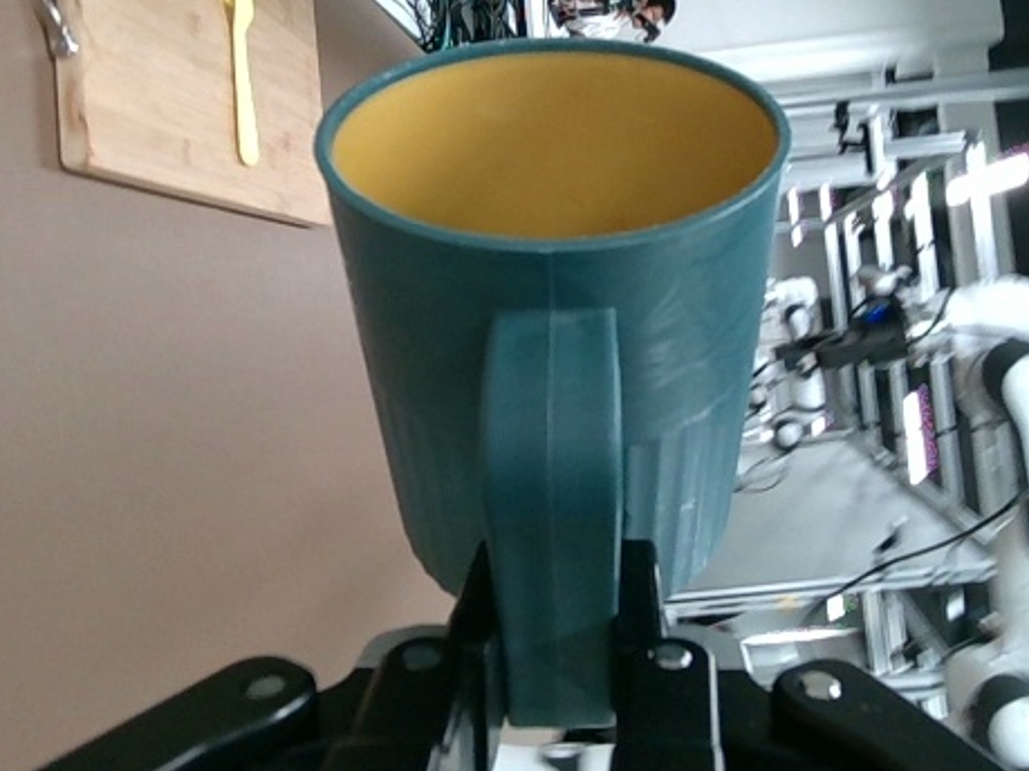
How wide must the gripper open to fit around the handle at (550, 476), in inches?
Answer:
Measured across, the handle at (550, 476) comes to 0.7in.
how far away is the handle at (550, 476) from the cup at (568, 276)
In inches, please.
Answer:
Going straight from the cup at (568, 276) to the handle at (550, 476) covers 1.1in.
